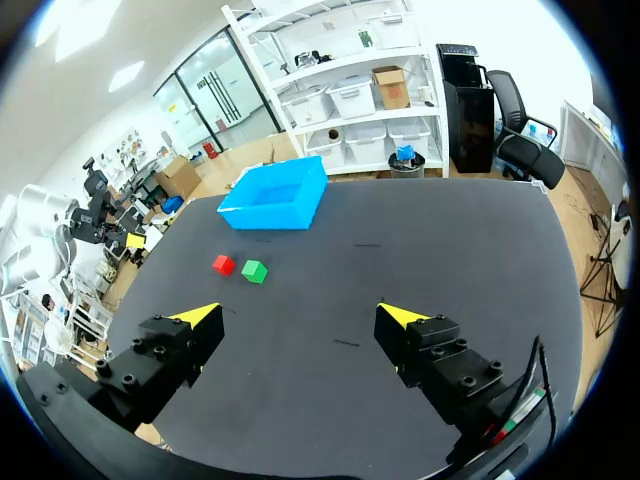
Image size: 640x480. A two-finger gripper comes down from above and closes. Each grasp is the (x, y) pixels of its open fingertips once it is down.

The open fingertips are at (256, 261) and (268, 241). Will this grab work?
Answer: No

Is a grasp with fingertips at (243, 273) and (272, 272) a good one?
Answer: Yes

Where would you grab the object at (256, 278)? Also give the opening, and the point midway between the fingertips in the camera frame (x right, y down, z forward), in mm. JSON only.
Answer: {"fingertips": [[241, 281], [272, 263]], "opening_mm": 70, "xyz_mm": [-94, 72, 378]}

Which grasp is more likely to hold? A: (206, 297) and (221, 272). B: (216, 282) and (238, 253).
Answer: B

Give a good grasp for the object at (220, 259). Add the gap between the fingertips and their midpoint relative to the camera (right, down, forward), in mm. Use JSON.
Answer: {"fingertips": [[217, 279], [233, 255]], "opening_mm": 63, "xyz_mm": [-176, 72, 423]}

